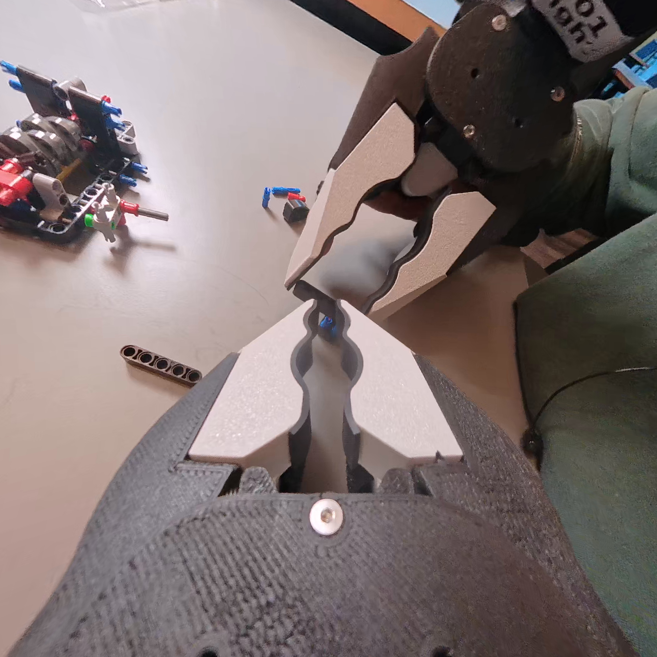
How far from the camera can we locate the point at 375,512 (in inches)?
2.00

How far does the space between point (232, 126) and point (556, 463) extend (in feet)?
1.228

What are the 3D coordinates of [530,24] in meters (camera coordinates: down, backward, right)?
(-0.132, -0.119, 0.088)

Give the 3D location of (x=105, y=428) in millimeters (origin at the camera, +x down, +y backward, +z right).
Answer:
(45, -123, -100)

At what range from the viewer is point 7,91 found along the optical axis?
0.184m

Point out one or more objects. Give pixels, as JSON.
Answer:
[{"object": "small blue pin", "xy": [325, 322]}]

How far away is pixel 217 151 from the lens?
228 millimetres

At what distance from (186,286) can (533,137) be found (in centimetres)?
19.8

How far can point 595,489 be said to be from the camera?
171 millimetres

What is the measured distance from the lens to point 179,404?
0.076 metres

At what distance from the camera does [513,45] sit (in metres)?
0.122

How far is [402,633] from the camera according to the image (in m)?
0.038

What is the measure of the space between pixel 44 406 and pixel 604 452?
30.5cm

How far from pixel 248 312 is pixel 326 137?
23.5 centimetres

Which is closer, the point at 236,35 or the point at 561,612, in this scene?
the point at 561,612

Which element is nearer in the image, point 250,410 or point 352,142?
point 250,410

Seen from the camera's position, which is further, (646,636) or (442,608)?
(646,636)

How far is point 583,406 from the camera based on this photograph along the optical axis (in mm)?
191
